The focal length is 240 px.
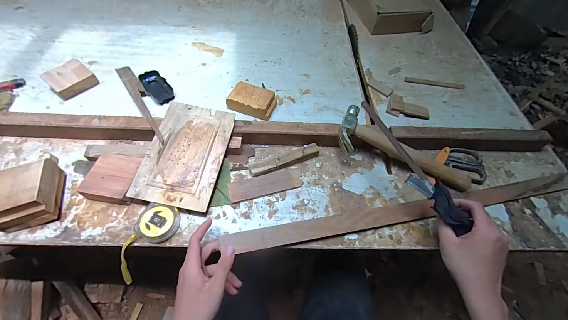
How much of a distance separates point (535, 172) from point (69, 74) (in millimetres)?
1140

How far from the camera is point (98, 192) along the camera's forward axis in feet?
1.470

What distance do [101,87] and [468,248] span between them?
0.861 metres

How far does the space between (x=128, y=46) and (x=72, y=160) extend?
0.420 m

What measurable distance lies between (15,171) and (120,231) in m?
0.205

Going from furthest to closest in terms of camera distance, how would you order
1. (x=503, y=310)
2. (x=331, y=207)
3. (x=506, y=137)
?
1. (x=506, y=137)
2. (x=331, y=207)
3. (x=503, y=310)

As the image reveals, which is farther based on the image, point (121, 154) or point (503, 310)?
point (121, 154)

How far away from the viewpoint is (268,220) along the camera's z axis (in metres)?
0.474

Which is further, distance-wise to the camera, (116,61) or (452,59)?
(452,59)

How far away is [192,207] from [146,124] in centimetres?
21.9

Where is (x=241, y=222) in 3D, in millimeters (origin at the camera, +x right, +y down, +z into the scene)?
(-81, 120, 470)

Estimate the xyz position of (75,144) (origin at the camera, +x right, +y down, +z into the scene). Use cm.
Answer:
(-46.4, -3.6, 54.4)

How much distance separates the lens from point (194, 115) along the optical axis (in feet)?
1.720

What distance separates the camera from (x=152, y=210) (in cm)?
44.8

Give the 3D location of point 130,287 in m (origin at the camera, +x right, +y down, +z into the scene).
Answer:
(-0.628, 0.520, 1.001)

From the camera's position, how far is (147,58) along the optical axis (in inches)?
28.13

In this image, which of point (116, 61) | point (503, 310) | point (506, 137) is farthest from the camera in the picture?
point (116, 61)

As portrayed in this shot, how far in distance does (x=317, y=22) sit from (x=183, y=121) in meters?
0.662

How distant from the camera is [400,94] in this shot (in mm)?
710

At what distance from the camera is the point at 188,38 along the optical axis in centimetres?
78.0

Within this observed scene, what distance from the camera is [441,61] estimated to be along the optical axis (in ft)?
2.639

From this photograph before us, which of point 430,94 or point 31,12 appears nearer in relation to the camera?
point 430,94

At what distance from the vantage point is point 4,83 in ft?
2.011
